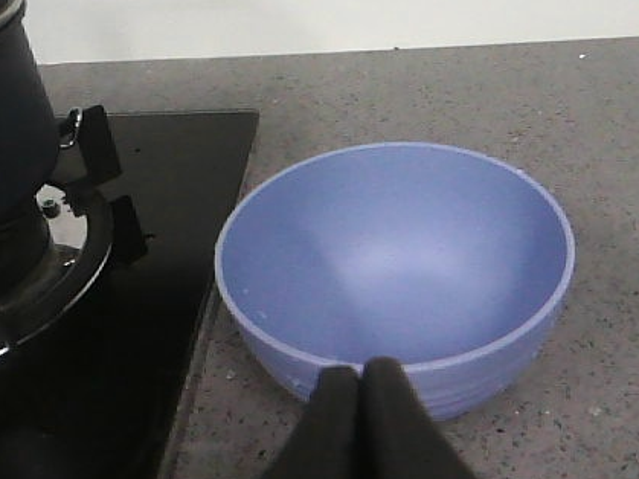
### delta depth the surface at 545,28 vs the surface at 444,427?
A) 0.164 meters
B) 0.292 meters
B

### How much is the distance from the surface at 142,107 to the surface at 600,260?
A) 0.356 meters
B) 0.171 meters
A

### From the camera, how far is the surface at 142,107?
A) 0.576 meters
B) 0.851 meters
A

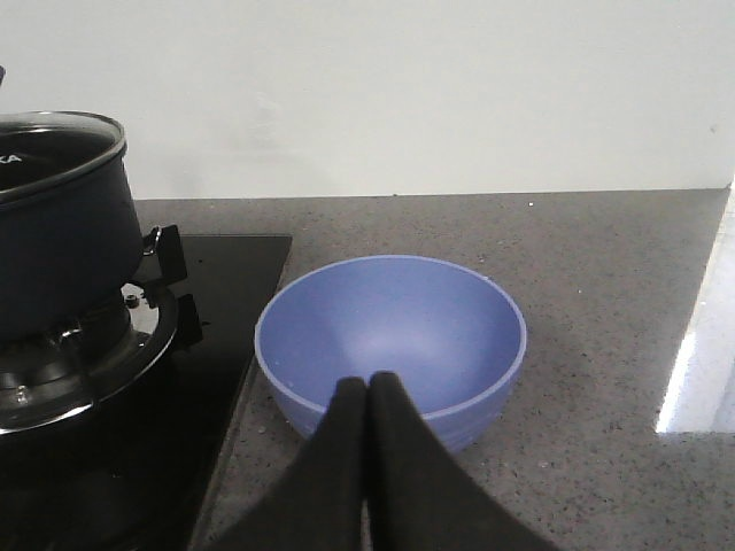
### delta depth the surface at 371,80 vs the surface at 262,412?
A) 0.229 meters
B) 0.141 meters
A

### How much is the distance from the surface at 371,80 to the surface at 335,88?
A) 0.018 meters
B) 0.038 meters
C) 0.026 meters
B

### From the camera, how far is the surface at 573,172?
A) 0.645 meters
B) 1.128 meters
A

